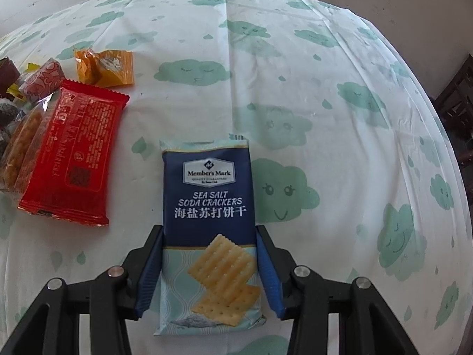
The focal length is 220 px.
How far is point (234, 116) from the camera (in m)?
0.17
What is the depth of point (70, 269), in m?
0.11
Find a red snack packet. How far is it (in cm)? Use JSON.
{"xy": [67, 186], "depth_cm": 11.5}
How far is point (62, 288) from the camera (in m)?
0.06
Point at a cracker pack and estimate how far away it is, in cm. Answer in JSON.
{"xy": [211, 290], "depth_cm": 9.6}
